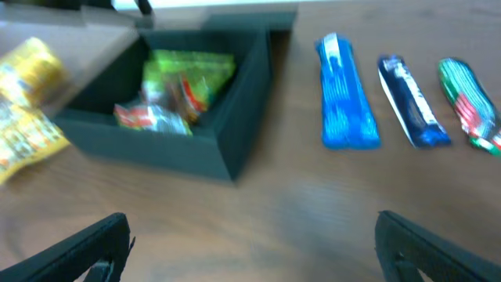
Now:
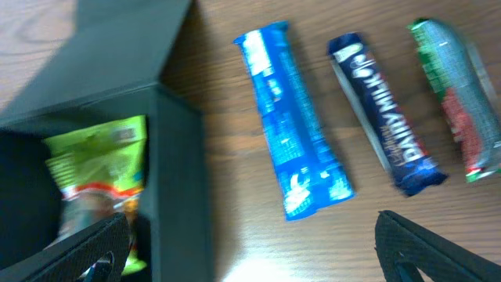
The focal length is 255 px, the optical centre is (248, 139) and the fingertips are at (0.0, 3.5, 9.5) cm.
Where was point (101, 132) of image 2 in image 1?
[196, 59]
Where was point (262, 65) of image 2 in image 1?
[334, 49]
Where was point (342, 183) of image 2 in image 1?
[372, 128]
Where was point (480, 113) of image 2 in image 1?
[483, 102]
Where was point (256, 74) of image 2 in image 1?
[328, 54]
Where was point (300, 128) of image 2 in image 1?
[351, 87]
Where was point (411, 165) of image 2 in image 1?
[430, 127]
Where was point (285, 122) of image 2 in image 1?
[341, 81]
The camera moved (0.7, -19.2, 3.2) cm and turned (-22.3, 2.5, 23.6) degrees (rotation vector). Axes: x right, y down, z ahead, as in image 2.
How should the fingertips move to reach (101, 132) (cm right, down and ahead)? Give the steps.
Same point in image 1: (196, 59)
Lens distortion: small
With the camera's turn undone = (196, 59) rotated by (22.3, -2.5, -23.6) degrees = (115, -31)
Shift in y = -31 - 132 = -163 px
Pixels from centre = -31 - 139 = -170 px
Depth = (focal length * move down - pixels from centre * move ahead) / shift = (255 * (-19.2) - (-170) * 3.2) / (-163) = (-4896 - (-544)) / (-163) = -4352 / (-163) = 26.7 cm
Right of the camera = (x - centre x) * depth / focal length = (101 - 248) * 26.7 / 255 = -15.4 cm
Down from the camera = (y - centre y) * depth / focal length = (132 - 139) * 26.7 / 255 = -0.7 cm
From the fingertips = (right, down, depth) - fingertips = (-15.4, -0.7, 26.7) - (0.0, 3.5, 9.5) = (-15.4, -4.2, 17.2) cm
Between the fingers? no
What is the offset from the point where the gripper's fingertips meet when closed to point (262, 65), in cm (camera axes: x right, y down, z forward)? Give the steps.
Same point in image 1: (334, 49)
Lens distortion: small
With the camera's turn undone = (334, 49) rotated by (22.3, -2.5, -23.6) degrees = (266, -120)
Shift in y = -120 - 65 = -185 px
Pixels from centre = -120 - 139 = -259 px
Depth = (focal length * move down - pixels from centre * move ahead) / shift = (255 * (-19.2) - (-259) * 3.2) / (-185) = (-4896 - (-828.8)) / (-185) = -4067.2 / (-185) = 22.0 cm
Right of the camera = (x - centre x) * depth / focal length = (262 - 248) * 22.0 / 255 = 1.2 cm
Down from the camera = (y - centre y) * depth / focal length = (65 - 139) * 22.0 / 255 = -6.4 cm
From the fingertips = (right, down, depth) - fingertips = (1.2, -6.4, 22.0) - (0.0, 3.5, 9.5) = (1.2, -9.9, 12.5) cm
Between the fingers? no
